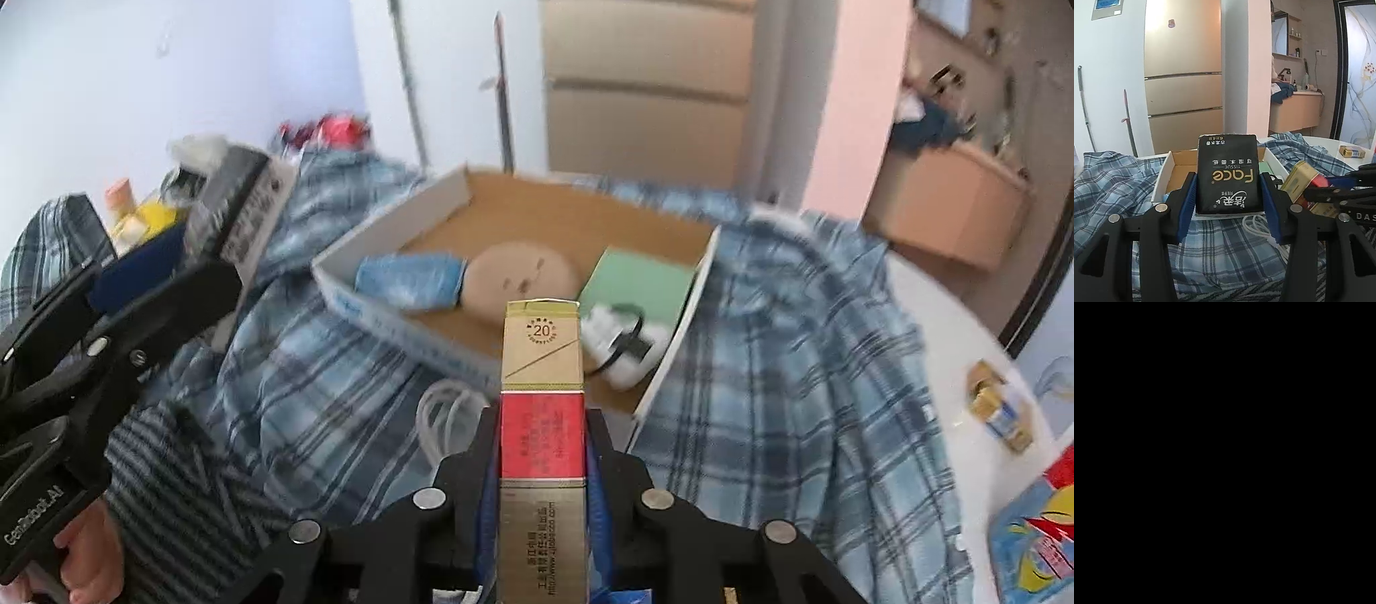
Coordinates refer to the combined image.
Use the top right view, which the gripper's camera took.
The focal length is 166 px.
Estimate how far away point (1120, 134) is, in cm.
135.9
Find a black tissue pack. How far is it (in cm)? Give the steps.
Location: (1228, 175)
Edges: (1197, 174), (1259, 173)
Size in pixels = sqrt((1259 - 1197)^2 + (174 - 173)^2) = 62 px
Physical size: about 4.4 cm
Depth = focal length * physical size / size in pixels = 166 * 4.4 / 62 = 11.8 cm
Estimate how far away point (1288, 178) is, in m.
0.203
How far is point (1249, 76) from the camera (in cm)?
128.1
